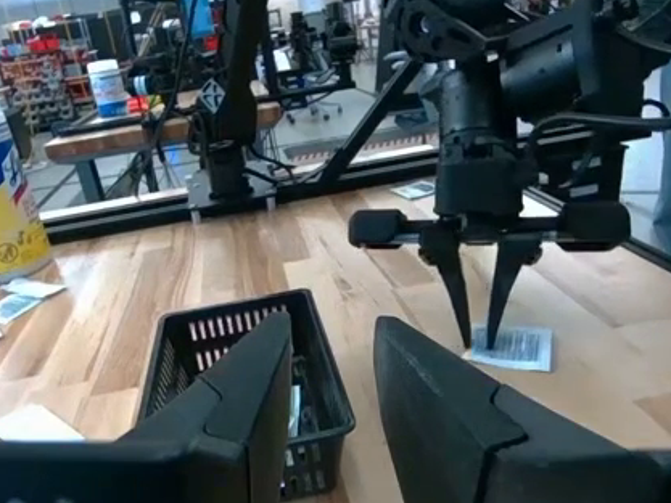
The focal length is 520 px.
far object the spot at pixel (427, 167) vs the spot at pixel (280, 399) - the spot at pixel (427, 167)
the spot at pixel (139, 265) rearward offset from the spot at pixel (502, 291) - 0.227 metres
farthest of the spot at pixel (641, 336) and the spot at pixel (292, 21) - the spot at pixel (292, 21)
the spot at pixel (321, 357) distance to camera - 0.332 metres
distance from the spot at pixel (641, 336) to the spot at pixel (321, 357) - 0.233 metres
